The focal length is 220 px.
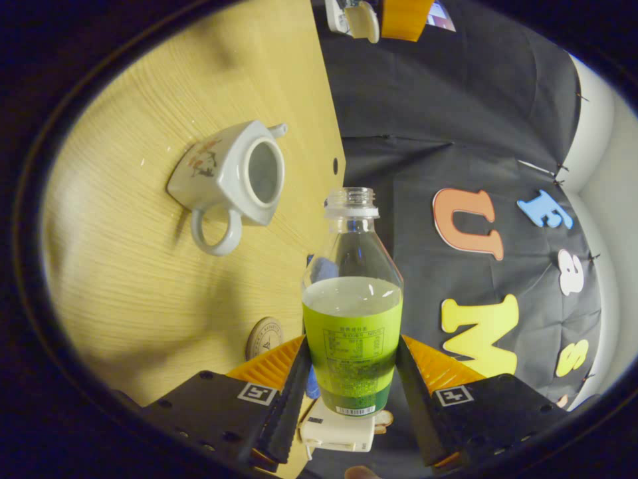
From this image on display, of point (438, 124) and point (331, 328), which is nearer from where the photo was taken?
point (331, 328)

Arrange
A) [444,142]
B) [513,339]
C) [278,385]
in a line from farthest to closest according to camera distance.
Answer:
1. [444,142]
2. [513,339]
3. [278,385]

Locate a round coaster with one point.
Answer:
(264,336)

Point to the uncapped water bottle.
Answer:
(353,313)

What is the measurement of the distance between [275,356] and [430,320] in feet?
1.80

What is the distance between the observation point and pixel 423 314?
50.6 centimetres

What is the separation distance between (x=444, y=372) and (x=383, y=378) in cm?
4.9

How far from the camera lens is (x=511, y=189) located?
2.219 feet

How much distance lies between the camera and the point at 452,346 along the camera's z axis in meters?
0.44

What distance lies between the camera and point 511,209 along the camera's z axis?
2.050 feet

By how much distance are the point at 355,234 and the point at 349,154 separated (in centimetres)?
87.6

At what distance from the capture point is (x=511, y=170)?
732 millimetres

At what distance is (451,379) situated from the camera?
0.06m

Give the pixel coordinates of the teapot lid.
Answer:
(355, 18)

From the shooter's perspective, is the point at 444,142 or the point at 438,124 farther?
the point at 444,142

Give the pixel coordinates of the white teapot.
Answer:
[232, 176]

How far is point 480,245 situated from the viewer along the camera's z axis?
0.57 meters

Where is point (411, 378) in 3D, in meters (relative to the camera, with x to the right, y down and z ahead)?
(0.041, 0.077, 0.074)

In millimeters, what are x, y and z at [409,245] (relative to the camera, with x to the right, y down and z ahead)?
(277, 22, 615)

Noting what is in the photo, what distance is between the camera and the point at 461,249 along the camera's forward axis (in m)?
0.58

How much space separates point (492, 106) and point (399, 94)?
16.84 inches
